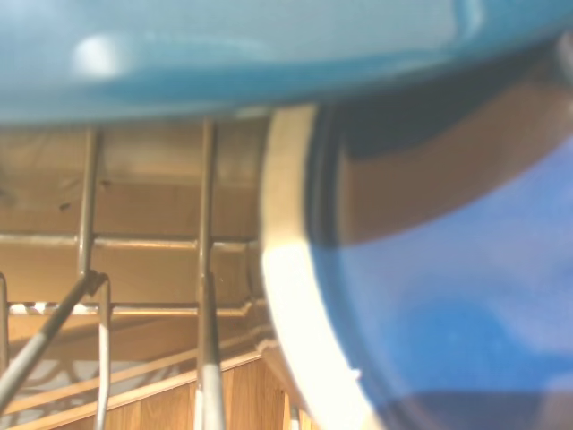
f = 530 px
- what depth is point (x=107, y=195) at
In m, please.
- 0.159 m
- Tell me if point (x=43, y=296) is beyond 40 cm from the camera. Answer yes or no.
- no
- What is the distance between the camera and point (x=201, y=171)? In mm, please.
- 164 mm
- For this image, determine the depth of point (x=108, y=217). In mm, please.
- 160 mm
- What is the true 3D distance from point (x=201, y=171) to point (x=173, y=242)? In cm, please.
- 2.3 cm
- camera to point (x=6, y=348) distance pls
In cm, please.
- 17.5 cm
